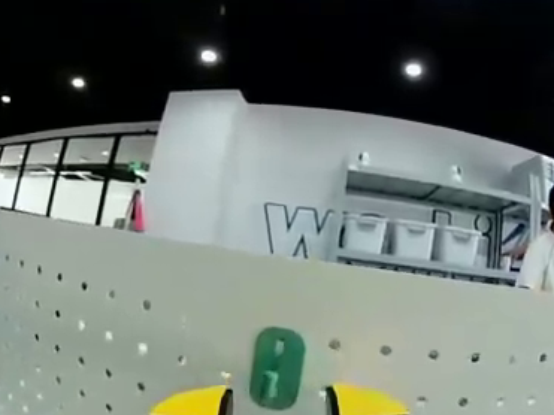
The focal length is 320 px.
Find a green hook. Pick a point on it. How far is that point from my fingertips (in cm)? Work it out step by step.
Where the fingertips would meet: pixel (304, 369), depth ~ 12.8 cm
Green hook: pixel (277, 367), depth ~ 14.9 cm
Ahead = object depth - fingertip depth = 14.9 - 12.8 = 2.1 cm
Right of the fingertips ~ -1.2 cm
Down from the fingertips ~ 0.8 cm
Total distance = sqrt(ahead**2 + right**2 + down**2) = sqrt(2.1**2 + (-1.2)**2 + 0.8**2) = 2.5 cm
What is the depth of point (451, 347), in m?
0.137
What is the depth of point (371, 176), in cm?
206.0
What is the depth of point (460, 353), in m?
0.136
